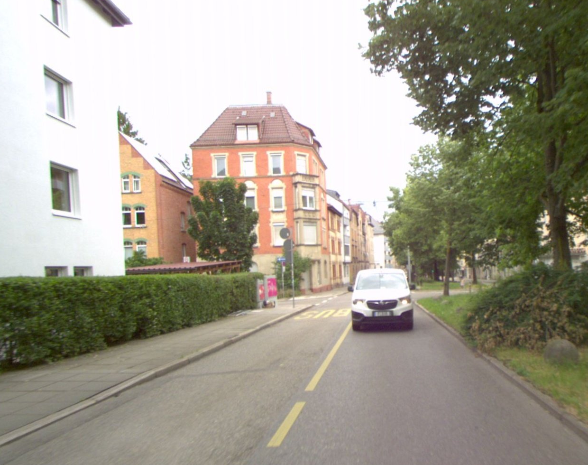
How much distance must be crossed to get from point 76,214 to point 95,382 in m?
8.92

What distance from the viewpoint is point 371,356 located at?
27.4 ft

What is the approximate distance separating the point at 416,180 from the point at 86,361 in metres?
16.8

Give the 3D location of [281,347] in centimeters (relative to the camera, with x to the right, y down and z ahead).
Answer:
(-22, 287, 1084)

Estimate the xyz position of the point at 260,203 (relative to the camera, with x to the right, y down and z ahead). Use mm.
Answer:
(-2495, -2536, 41065)

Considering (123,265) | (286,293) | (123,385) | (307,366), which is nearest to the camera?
(123,385)

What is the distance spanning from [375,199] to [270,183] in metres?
12.9

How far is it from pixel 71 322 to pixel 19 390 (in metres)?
2.25

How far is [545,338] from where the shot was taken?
690cm

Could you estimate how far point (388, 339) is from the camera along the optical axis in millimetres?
10427

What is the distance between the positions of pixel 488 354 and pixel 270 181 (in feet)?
116

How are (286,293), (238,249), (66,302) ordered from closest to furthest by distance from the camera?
(66,302)
(238,249)
(286,293)

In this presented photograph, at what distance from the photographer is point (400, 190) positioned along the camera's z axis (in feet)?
131

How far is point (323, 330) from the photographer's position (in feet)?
44.7

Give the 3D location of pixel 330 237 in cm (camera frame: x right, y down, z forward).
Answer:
(493, 50, 5313)

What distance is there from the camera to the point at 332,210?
5496 cm

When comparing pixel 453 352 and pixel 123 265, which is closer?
pixel 453 352

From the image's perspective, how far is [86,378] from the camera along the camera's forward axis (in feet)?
27.7

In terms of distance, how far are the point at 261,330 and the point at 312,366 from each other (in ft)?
21.5

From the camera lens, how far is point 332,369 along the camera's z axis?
25.1ft

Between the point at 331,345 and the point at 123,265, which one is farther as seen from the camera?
the point at 123,265

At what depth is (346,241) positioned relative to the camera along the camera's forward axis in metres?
62.2

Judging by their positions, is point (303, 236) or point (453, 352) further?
point (303, 236)
